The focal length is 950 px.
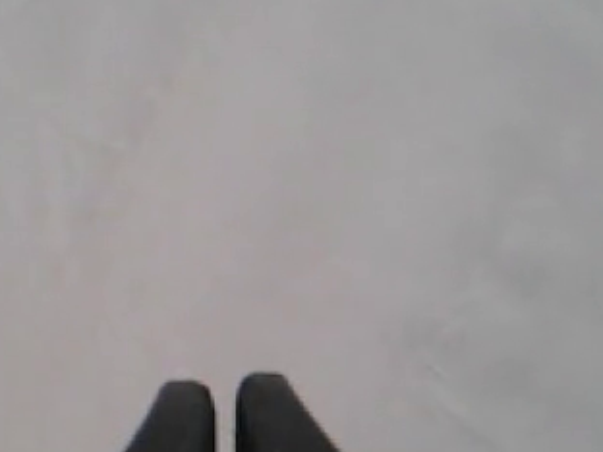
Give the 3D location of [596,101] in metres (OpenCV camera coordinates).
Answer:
(0.210, -0.090, 0.721)

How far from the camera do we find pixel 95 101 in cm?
66.5

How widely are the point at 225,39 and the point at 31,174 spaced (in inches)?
6.63

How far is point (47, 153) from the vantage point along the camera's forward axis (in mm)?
665

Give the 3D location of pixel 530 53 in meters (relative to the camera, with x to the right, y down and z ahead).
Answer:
(0.162, -0.124, 0.709)

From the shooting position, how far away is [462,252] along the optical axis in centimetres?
72.2

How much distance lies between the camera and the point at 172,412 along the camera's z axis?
106 millimetres

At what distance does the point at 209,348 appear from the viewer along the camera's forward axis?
2.303 feet

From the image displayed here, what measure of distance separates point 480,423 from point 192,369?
0.22 metres

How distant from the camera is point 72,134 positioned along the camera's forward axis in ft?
2.18

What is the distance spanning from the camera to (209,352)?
2.305 ft

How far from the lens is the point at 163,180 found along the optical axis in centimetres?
68.0

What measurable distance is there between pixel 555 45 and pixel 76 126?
1.140 feet

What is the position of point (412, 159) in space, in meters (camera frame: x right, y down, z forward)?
(0.080, -0.048, 0.706)

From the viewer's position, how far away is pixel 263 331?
2.315 feet

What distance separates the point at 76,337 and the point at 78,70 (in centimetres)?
19.5

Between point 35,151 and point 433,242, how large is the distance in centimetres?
29.8

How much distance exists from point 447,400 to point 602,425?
0.12m
